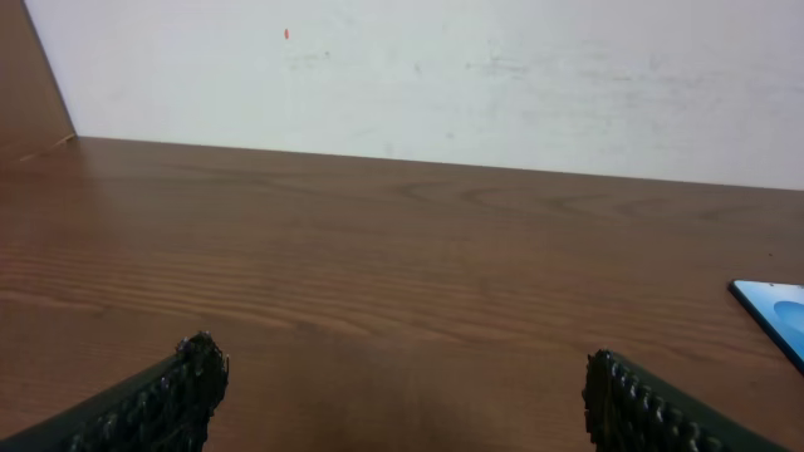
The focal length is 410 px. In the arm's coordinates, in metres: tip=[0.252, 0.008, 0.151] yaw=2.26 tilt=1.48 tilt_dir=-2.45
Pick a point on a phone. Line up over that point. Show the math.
Phone: pixel (771, 300)
Going straight down, the gripper lands: below the picture
Gap right in the picture ≈ 0.343 m
Gap up in the picture ≈ 0.219 m
Picture right, in the arm's axes = (cos(yaw), sin(yaw)) = (cos(2.26), sin(2.26)) = (-0.636, 0.772)
Picture up, in the arm's axes = (-sin(yaw), cos(yaw)) = (-0.772, -0.636)
Move = gap right · picture right + gap up · picture up = 0.343 · (-0.636, 0.772) + 0.219 · (-0.772, -0.636) = (-0.387, 0.126) m
Target = tip + move = (0.252, 0.008) + (-0.387, 0.126) = (-0.135, 0.134) m
Distance to move = √((-0.387)² + 0.126²) = 0.407 m
Lined up before moving (within 0.02 m)? 0.407 ≥ 0.02, so no
